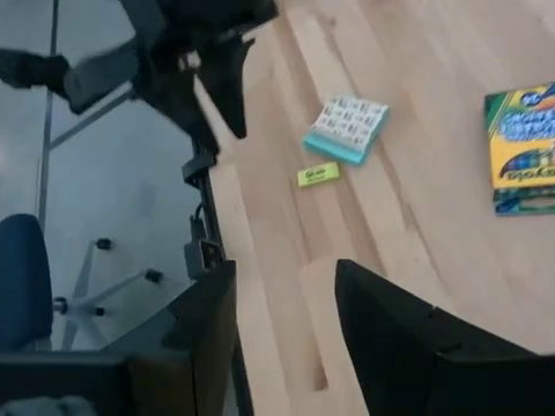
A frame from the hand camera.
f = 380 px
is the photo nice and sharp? not really, it's a bit soft and blurry, so small print is hard to read.
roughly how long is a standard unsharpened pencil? about 19 cm, or 7.5 inches.
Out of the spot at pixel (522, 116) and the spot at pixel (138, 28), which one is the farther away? spot at pixel (522, 116)
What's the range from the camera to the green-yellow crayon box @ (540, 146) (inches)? 14
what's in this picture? a robot's view of a light wooden table with a crayola box, a teal and white block-shaped item and a small yellow-green block on it, plus robot gripper parts around the edges.
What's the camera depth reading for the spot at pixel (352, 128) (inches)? 18
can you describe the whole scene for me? dark gripper fingers reach in from the bottom over a light wood tabletop, with another dark robotic arm or gripper at the upper left. on the table there's a crayola box at the right edge, a teal and white item with dark markings on top, and a small yellow-green block. off to the left you can see a grey floor and part of a dark blue office chair with a wheeled base.
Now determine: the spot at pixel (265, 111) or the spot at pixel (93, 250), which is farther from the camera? spot at pixel (93, 250)
